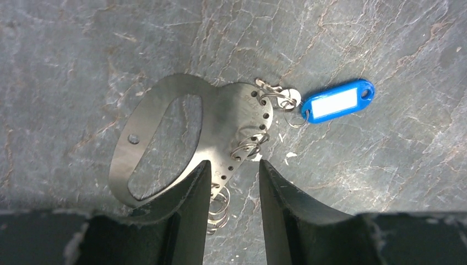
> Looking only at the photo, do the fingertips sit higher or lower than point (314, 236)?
higher
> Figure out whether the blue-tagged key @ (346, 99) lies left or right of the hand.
right
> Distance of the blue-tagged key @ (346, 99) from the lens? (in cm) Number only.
15
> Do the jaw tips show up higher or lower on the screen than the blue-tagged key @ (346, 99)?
lower
